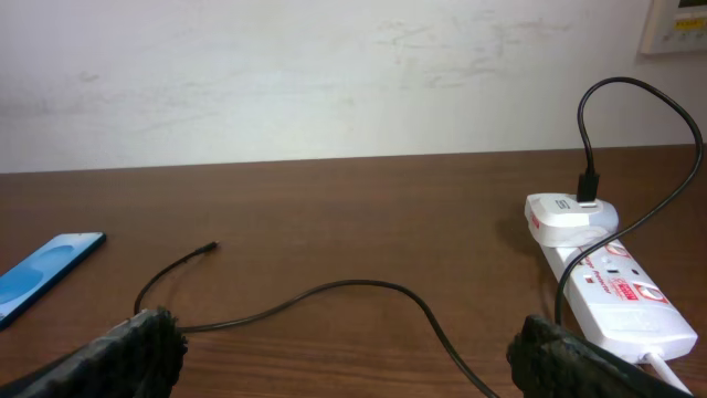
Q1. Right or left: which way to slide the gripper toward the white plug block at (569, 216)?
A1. Right for the white plug block at (569, 216).

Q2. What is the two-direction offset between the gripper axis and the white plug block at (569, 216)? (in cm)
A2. The gripper should go 19.6 cm right and 7.7 cm down.

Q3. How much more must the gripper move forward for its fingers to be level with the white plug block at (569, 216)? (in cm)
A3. About 21.5 cm along the axis.

